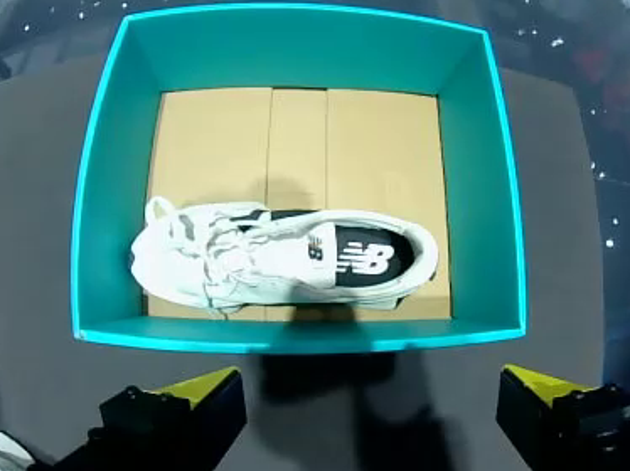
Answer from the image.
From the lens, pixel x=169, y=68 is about 35.5 cm away.
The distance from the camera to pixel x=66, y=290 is 36.5 cm.
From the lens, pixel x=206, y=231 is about 30.5 cm away.
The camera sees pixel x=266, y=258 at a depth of 28.9 cm.
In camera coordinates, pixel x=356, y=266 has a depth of 33.8 cm.
